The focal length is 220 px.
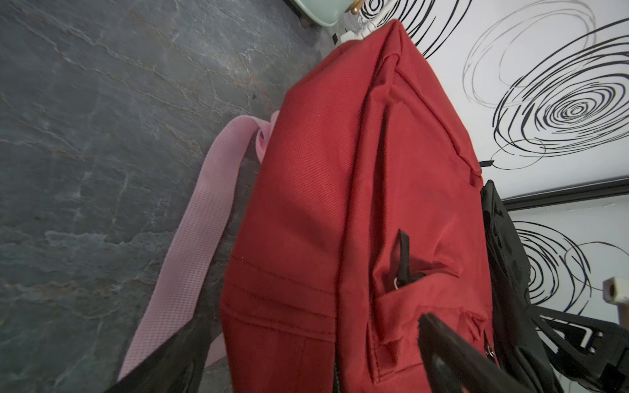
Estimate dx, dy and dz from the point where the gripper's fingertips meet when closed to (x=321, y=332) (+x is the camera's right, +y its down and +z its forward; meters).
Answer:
(0.004, 0.011, 0.012)

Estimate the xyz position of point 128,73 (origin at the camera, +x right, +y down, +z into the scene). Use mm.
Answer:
(-110, -70, 131)

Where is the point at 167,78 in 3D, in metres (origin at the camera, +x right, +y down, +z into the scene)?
(-0.096, -0.074, 0.145)

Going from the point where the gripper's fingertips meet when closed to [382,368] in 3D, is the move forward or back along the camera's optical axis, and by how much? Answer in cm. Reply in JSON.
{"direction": "forward", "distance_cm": 2.8}

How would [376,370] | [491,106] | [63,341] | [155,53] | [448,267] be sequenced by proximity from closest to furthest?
[63,341], [376,370], [155,53], [448,267], [491,106]

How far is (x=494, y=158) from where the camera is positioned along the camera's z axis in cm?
63.4

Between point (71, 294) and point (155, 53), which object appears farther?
point (155, 53)

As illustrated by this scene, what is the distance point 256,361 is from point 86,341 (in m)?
0.078

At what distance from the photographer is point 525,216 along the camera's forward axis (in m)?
0.742

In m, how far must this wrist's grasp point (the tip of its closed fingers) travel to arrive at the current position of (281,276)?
0.023

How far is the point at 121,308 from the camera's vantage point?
0.355ft

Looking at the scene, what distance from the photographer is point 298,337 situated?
0.335ft

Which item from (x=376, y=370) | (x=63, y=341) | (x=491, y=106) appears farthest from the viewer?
(x=491, y=106)

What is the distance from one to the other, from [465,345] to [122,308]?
0.150m

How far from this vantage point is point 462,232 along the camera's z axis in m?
0.246

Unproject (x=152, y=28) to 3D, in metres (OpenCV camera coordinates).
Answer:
(-0.106, -0.105, 0.145)

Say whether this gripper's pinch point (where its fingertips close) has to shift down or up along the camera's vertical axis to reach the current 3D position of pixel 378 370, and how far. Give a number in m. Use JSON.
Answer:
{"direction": "down", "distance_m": 0.040}

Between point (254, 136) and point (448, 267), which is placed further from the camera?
point (448, 267)

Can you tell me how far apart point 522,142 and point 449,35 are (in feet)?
1.208

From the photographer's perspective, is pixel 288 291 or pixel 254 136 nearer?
pixel 288 291

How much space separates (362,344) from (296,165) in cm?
9.6

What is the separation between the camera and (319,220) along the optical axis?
116mm

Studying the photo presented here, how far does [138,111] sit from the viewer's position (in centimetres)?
13.0

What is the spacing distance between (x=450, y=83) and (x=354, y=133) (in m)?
0.488

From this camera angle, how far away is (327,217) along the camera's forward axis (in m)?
0.118

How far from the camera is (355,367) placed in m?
0.112

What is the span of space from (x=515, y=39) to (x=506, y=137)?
0.824 feet
